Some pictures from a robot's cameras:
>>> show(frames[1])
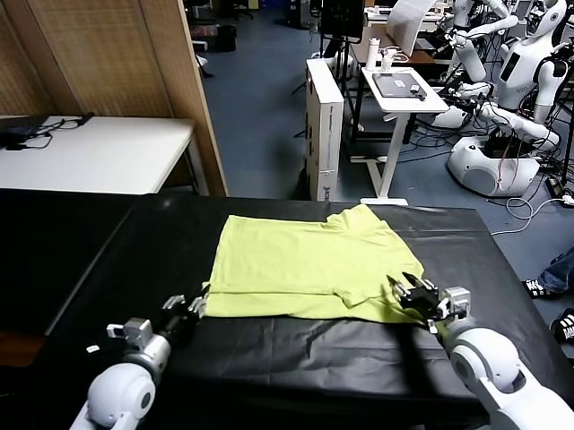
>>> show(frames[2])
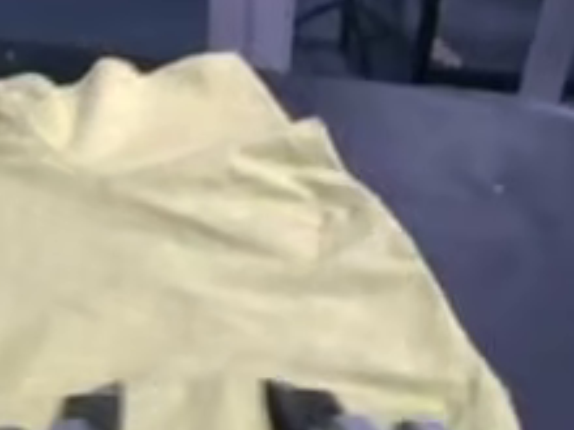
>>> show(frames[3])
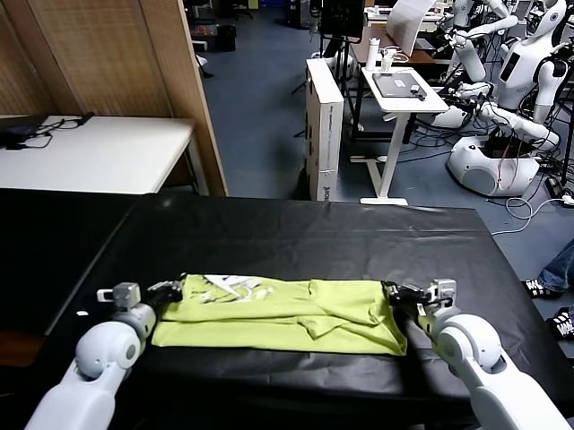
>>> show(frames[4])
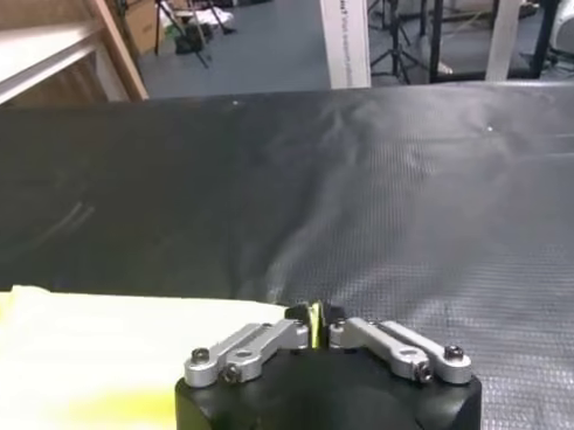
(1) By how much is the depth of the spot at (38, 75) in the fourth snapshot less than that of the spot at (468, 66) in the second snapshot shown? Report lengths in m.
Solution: 1.60 meters.
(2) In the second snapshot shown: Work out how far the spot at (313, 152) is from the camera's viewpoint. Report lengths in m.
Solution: Around 0.43 meters.
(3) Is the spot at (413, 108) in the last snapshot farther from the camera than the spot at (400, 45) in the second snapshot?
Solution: No.
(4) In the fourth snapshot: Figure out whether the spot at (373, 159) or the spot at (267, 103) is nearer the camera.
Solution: The spot at (373, 159).
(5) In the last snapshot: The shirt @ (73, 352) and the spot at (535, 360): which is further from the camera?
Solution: The shirt @ (73, 352).
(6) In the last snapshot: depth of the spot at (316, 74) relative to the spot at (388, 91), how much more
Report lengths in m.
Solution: Around 2.26 meters.
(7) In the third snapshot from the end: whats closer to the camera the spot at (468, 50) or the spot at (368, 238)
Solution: The spot at (368, 238).
